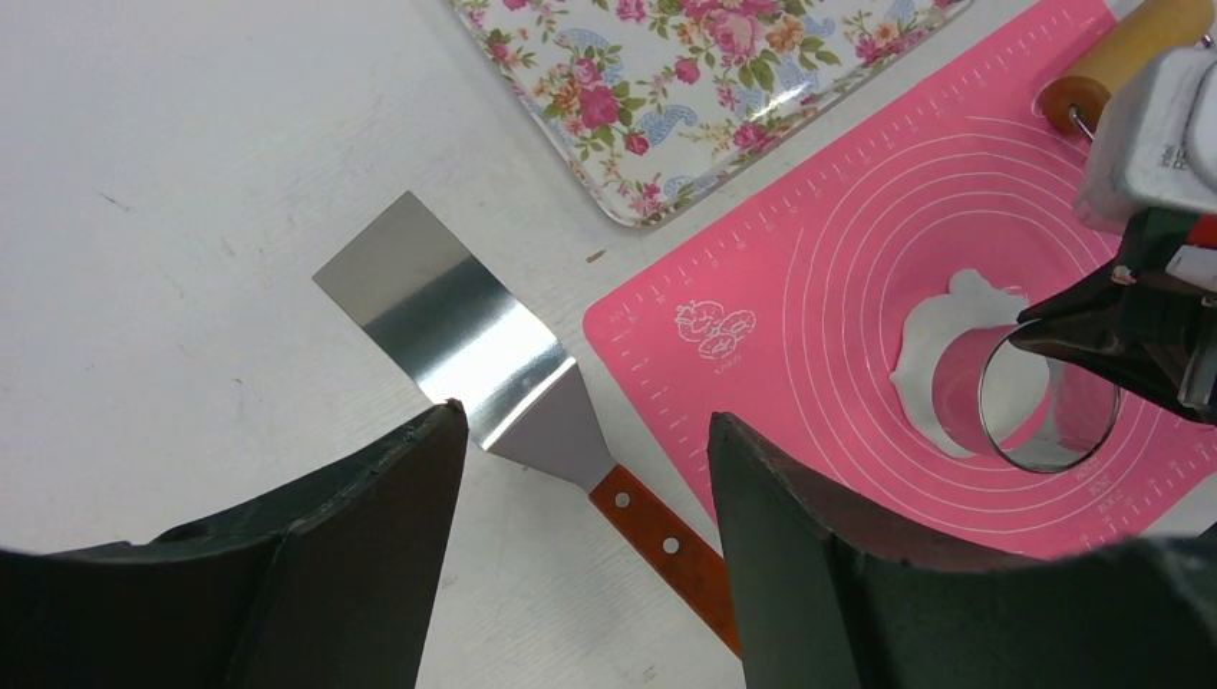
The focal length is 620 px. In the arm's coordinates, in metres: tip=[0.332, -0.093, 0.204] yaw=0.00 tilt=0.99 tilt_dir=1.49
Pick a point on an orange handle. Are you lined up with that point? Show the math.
Orange handle: at (660, 537)
Spot straight below the gripper: (557, 417)
Offset right in the picture ≈ 0.045 m
Offset up in the picture ≈ -0.053 m
Picture right, in the arm's axes = (cos(yaw), sin(yaw)) = (cos(0.00), sin(0.00)) = (1.000, 0.000)
Picture up, in the arm's axes = (-sin(yaw), cos(yaw)) = (0.000, 1.000)
Move = offset right × picture right + offset up × picture up = 0.045 × (1.000, 0.000) + (-0.053) × (0.000, 1.000) = (0.045, -0.053) m
New position = tip + move = (0.332, -0.093) + (0.045, -0.053) = (0.377, -0.146) m
Length of the move = √(0.045² + (-0.053)²) = 0.070 m
Lined up (within 0.02 m)? 0.070 ≥ 0.02, so no
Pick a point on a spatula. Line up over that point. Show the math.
Spatula: at (480, 352)
Spot straight below the gripper: (557, 417)
Offset right in the picture ≈ -0.042 m
Offset up in the picture ≈ 0.035 m
Picture right, in the arm's axes = (cos(yaw), sin(yaw)) = (cos(0.00), sin(0.00)) = (1.000, 0.000)
Picture up, in the arm's axes = (-sin(yaw), cos(yaw)) = (0.000, 1.000)
Move = offset right × picture right + offset up × picture up = -0.042 × (1.000, 0.000) + 0.035 × (0.000, 1.000) = (-0.042, 0.035) m
New position = tip + move = (0.332, -0.093) + (-0.042, 0.035) = (0.290, -0.058) m
Length of the move = √((-0.042)² + 0.035²) = 0.055 m
Already lined up (within 0.02 m)? 0.055 ≥ 0.02, so no
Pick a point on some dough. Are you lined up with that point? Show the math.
Dough: at (973, 305)
Spot straight below the gripper: (557, 417)
Offset right in the picture ≈ 0.248 m
Offset up in the picture ≈ 0.068 m
Picture right, in the arm's axes = (cos(yaw), sin(yaw)) = (cos(0.00), sin(0.00)) = (1.000, 0.000)
Picture up, in the arm's axes = (-sin(yaw), cos(yaw)) = (0.000, 1.000)
Move = offset right × picture right + offset up × picture up = 0.248 × (1.000, 0.000) + 0.068 × (0.000, 1.000) = (0.248, 0.068) m
New position = tip + move = (0.332, -0.093) + (0.248, 0.068) = (0.580, -0.025) m
Length of the move = √(0.248² + 0.068²) = 0.257 m
Lined up (within 0.02 m)? 0.257 ≥ 0.02, so no
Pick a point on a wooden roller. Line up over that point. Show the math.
Wooden roller: at (1104, 71)
Spot straight below the gripper: (557, 417)
Offset right in the picture ≈ 0.307 m
Offset up in the picture ≈ 0.198 m
Picture right, in the arm's axes = (cos(yaw), sin(yaw)) = (cos(0.00), sin(0.00)) = (1.000, 0.000)
Picture up, in the arm's axes = (-sin(yaw), cos(yaw)) = (0.000, 1.000)
Move = offset right × picture right + offset up × picture up = 0.307 × (1.000, 0.000) + 0.198 × (0.000, 1.000) = (0.307, 0.198) m
New position = tip + move = (0.332, -0.093) + (0.307, 0.198) = (0.639, 0.105) m
Length of the move = √(0.307² + 0.198²) = 0.365 m
Already lined up (within 0.02 m)? 0.365 ≥ 0.02, so no
